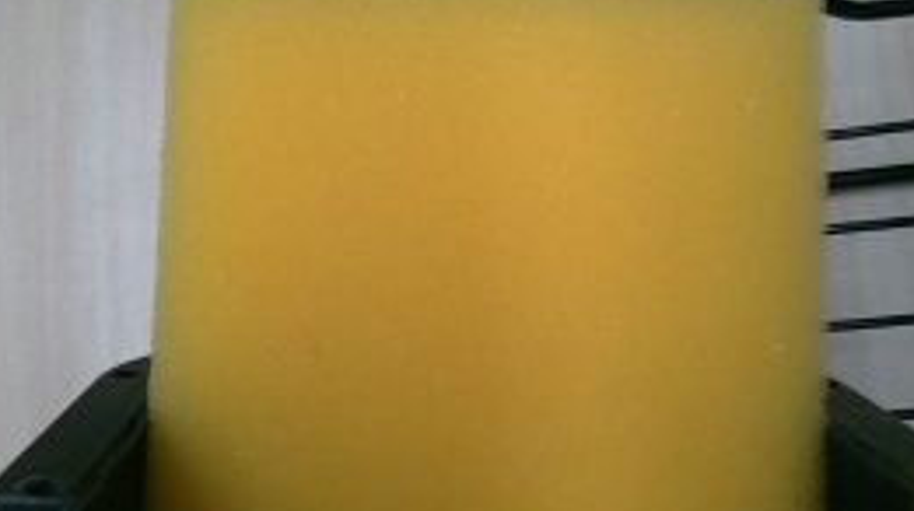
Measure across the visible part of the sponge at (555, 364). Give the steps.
Actual size ≈ 6.4 cm
Opposite edges: (155, 364), (817, 364)
Size in pixels = 817 − 155 = 662 px
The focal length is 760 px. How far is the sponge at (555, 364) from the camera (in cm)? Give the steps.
Distance = focal length × actual size / size in pixels = 760 × 6.4 / 662 = 7.3 cm
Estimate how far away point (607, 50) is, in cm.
7.2
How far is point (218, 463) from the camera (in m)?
0.073
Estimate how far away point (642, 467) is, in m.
0.071
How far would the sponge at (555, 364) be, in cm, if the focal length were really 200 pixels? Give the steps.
Distance = focal length × actual size / size in pixels = 200 × 6.4 / 662 = 1.9 cm
